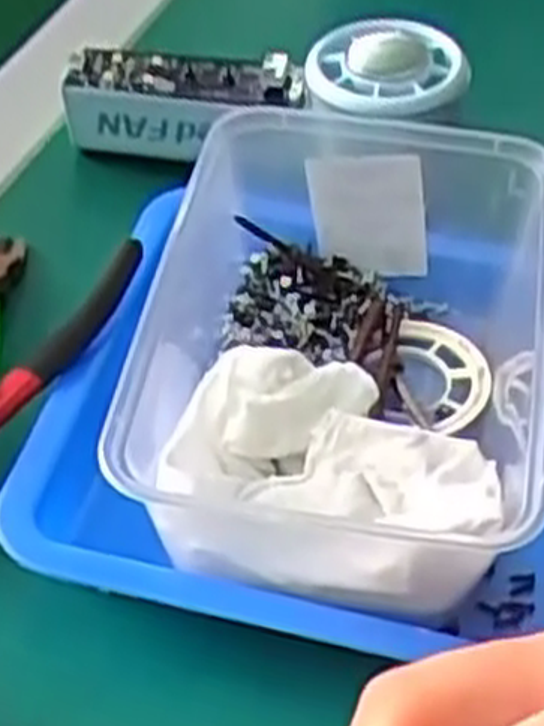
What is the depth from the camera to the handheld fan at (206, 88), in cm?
44.6
